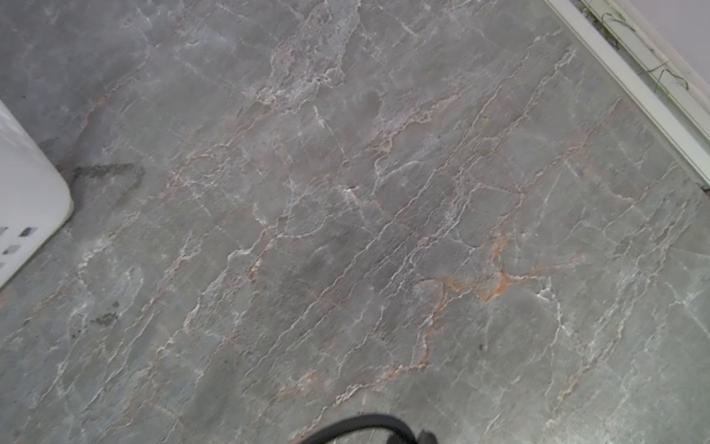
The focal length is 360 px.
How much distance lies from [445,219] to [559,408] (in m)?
0.09

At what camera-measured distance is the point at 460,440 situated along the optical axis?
14.6 centimetres

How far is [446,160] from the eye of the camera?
0.17m

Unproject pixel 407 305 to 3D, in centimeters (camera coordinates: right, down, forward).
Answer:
(2.5, 3.6, 16.2)

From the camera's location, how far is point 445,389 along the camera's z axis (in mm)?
151

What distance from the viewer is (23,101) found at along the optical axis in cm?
22.6

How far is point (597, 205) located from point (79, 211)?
0.842 ft

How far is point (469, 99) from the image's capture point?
174 mm

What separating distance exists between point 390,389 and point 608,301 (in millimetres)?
104

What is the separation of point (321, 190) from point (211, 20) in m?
0.11

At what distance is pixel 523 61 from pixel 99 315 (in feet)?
0.79

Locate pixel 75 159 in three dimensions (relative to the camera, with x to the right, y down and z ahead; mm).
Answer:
(-143, -29, 215)

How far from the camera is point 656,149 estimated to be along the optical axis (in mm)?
150

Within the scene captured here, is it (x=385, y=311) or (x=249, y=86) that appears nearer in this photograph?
(x=385, y=311)

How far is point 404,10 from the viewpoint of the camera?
19.1 centimetres

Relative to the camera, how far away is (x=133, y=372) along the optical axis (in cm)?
18.7

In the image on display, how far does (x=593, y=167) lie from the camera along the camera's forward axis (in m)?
0.15

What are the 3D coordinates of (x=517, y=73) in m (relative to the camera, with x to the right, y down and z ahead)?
(0.080, -0.068, 0.171)

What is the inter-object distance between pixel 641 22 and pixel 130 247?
292mm

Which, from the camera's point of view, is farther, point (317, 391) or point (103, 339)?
point (103, 339)
